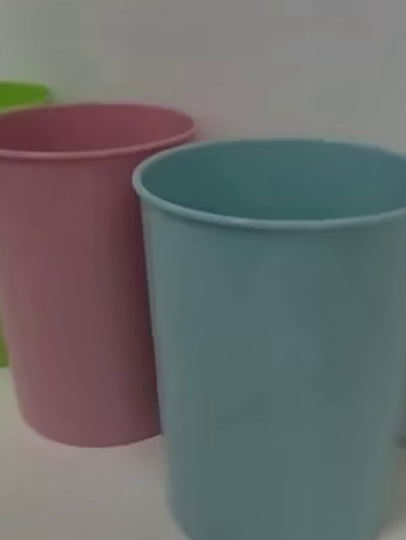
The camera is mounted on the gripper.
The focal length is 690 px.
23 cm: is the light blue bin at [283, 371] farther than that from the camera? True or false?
true
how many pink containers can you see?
just one
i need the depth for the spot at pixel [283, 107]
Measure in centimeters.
49.0 cm
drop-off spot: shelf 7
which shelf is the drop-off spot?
shelf 7
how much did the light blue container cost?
i can't tell its price from the photo.
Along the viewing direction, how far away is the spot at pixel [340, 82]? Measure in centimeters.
45.6 cm
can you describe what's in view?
there are some round, open-topped containers on a pale surface in front of a plain light wall. a light blue one is in front on the right, with a pink one to its left and part of a lime green one at the left edge.
